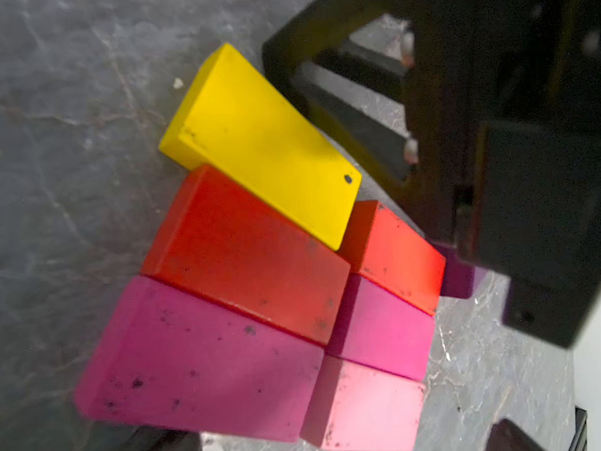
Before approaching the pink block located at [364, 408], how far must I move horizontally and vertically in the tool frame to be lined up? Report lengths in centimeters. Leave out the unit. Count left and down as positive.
-0.9, 2.3
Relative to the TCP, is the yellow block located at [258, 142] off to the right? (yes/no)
no
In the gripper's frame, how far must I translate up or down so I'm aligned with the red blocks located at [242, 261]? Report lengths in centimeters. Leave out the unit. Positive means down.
-4.2
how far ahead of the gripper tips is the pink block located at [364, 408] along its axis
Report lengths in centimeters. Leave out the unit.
2.6
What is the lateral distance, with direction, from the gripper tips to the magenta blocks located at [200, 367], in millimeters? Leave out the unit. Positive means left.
35
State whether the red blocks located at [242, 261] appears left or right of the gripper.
left
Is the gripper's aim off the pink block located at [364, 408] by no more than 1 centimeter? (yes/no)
no
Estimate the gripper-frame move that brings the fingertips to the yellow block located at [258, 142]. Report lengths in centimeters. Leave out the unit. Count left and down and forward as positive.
2.3, -6.8, 3.6
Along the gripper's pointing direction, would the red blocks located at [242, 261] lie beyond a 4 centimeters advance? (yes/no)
no
